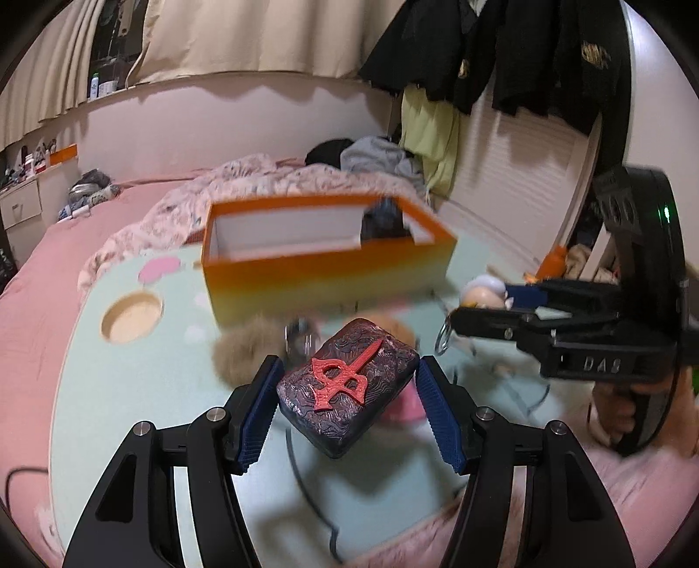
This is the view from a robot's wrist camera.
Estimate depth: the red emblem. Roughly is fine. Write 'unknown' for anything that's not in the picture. 0.10 m
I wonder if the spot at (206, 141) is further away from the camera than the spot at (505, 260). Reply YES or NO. YES
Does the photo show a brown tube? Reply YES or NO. NO
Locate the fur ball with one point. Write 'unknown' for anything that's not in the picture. (243, 349)
